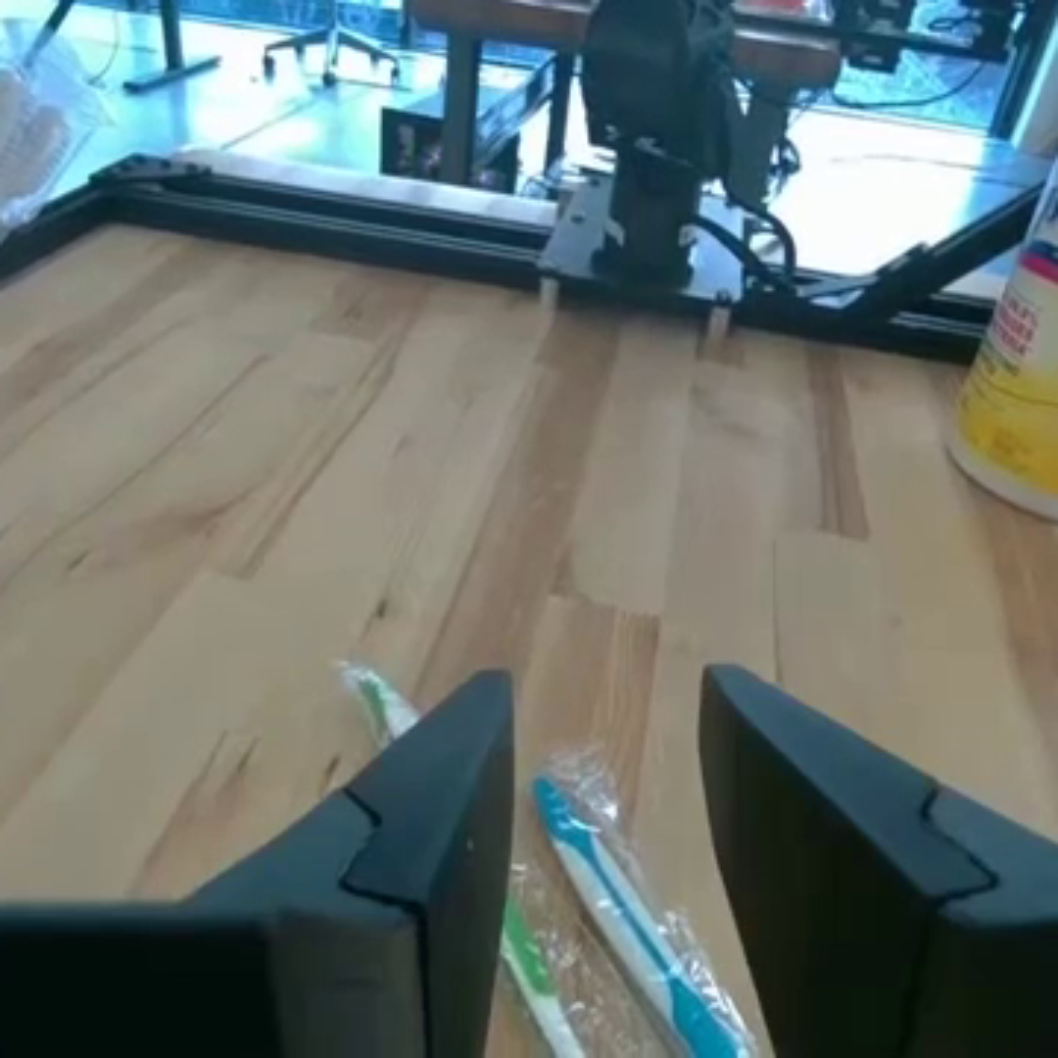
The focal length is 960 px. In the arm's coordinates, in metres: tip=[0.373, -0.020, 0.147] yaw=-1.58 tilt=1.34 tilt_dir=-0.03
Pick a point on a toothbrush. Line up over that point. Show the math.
Toothbrush: at (618, 909)
Spot straight below the gripper: below the picture
Offset right in the picture ≈ 0.029 m
Offset up in the picture ≈ 0.080 m
Picture right, in the arm's axes = (cos(yaw), sin(yaw)) = (cos(-1.58), sin(-1.58)) = (-0.009, -1.000)
Picture up, in the arm's axes = (-sin(yaw), cos(yaw)) = (1.000, -0.009)
Move = offset right · picture right + offset up · picture up = 0.029 · (-0.009, -1.000) + 0.080 · (1.000, -0.009) = (0.080, -0.030) m
New position = tip + move = (0.373, -0.020) + (0.080, -0.030) = (0.453, -0.050) m
Distance to move = √(0.080² + (-0.030)²) = 0.085 m
Lined up to begin with (within 0.02 m)? 0.085 ≥ 0.02, so no
